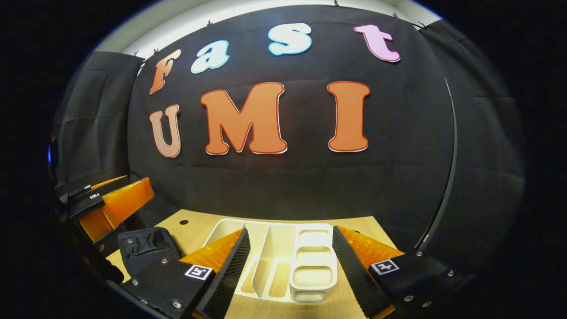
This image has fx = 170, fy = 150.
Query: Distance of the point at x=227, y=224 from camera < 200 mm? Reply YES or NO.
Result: NO
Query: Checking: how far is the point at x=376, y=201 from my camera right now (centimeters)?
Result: 62.9 cm from the camera.
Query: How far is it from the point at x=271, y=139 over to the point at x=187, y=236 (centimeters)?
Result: Around 62.5 cm.
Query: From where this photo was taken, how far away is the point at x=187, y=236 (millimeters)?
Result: Maybe 565 mm.
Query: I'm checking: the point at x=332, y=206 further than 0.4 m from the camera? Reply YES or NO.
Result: YES
